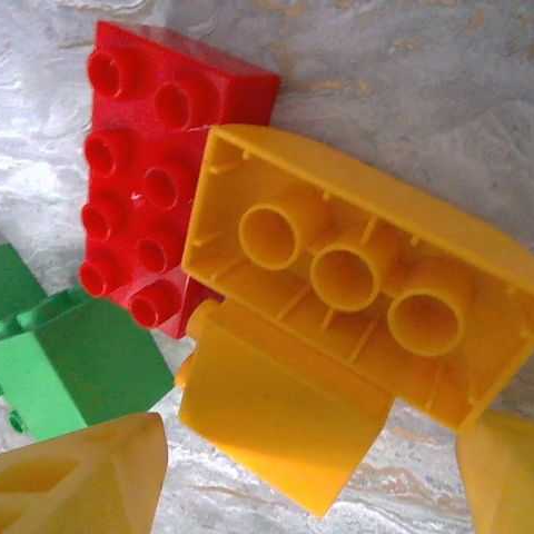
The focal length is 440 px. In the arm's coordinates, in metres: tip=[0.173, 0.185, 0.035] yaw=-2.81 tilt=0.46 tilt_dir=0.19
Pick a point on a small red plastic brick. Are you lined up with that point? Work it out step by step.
Small red plastic brick: pixel (164, 86)
Where the gripper would land: (312, 432)
Error right in the image ≈ -0.028 m
Error up in the image ≈ 0.070 m
Image right, in the arm's axes = (cos(yaw), sin(yaw)) = (cos(-2.81), sin(-2.81)) = (-0.946, -0.326)
Image up, in the arm's axes = (-sin(yaw), cos(yaw)) = (0.326, -0.946)
Move = error right * image right + error up * image up = -0.028 * (-0.946, -0.326) + 0.070 * (0.326, -0.946) = (0.049, -0.057) m
Goal = tip + move = (0.173, 0.185) + (0.049, -0.057) = (0.222, 0.128) m
Length of the move = sqrt(0.049^2 + (-0.057)^2) = 0.075 m
Lined up (within 0.02 m)? 0.075 >= 0.02, so no
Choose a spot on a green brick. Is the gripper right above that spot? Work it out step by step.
Green brick: pixel (72, 364)
Where the gripper would land: (312, 432)
Error right in the image ≈ -0.069 m
Error up in the image ≈ 0.002 m
Image right, in the arm's axes = (cos(yaw), sin(yaw)) = (cos(-2.81), sin(-2.81)) = (-0.946, -0.326)
Image up, in the arm's axes = (-sin(yaw), cos(yaw)) = (0.326, -0.946)
Move = error right * image right + error up * image up = -0.069 * (-0.946, -0.326) + 0.002 * (0.326, -0.946) = (0.066, 0.021) m
Goal = tip + move = (0.173, 0.185) + (0.066, 0.021) = (0.239, 0.206) m
Length of the move = sqrt(0.066^2 + 0.021^2) = 0.069 m
Lined up (within 0.02 m)? 0.069 >= 0.02, so no
